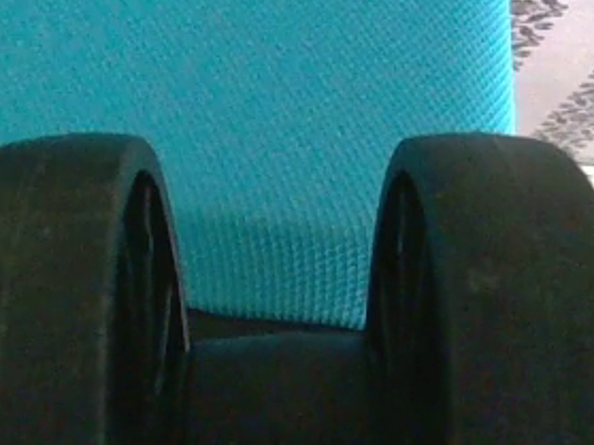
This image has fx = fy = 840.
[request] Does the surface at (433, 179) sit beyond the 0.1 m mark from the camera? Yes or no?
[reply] no
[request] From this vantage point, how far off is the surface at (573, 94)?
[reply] Around 81.4 cm.
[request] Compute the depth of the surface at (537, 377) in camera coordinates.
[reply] That's 5.4 cm.
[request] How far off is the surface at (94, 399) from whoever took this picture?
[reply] Looks like 5.4 cm.
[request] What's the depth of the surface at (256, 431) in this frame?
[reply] Approximately 7.7 cm.
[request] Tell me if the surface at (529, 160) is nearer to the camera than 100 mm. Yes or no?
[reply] yes
